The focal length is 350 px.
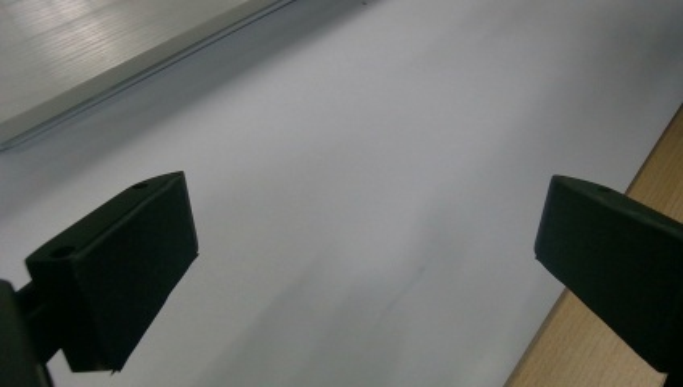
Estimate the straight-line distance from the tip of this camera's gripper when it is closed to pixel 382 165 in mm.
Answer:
62

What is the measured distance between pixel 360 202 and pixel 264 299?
0.191ft

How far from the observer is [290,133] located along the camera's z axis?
18.4 cm

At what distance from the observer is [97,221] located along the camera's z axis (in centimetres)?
6.8

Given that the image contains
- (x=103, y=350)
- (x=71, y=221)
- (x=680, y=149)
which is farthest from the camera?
(x=680, y=149)

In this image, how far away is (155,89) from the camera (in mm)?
204

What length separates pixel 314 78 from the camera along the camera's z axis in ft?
0.69

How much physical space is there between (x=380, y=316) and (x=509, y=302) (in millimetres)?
50

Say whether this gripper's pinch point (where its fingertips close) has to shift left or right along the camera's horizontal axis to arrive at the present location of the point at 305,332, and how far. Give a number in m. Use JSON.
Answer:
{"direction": "left", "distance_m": 0.023}

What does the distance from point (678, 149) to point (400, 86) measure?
0.14m

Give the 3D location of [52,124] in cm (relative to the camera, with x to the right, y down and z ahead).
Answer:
(-15.4, -3.7, 18.5)

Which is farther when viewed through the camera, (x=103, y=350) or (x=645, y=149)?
(x=645, y=149)

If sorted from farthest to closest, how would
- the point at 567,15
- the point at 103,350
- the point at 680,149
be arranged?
1. the point at 567,15
2. the point at 680,149
3. the point at 103,350

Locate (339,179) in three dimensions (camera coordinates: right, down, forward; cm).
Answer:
(-0.1, -0.7, 16.6)

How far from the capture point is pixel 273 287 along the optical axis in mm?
136

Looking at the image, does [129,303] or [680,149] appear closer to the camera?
[129,303]

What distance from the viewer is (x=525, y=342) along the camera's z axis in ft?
0.41

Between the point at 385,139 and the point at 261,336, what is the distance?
0.11 meters

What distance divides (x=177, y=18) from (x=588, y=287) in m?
0.25

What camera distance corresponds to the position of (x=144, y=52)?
7.90 inches

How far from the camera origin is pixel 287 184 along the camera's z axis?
0.540 feet

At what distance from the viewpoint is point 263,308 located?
132 mm

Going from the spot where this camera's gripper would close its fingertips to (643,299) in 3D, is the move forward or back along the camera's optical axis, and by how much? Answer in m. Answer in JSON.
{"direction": "back", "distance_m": 0.049}

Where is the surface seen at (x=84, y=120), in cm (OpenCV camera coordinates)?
(-14.1, -4.0, 19.0)

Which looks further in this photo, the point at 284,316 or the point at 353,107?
the point at 353,107

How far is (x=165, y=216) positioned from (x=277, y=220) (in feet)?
0.24

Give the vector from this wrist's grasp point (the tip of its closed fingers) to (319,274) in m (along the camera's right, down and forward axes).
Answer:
(-0.019, 0.030, 0.027)
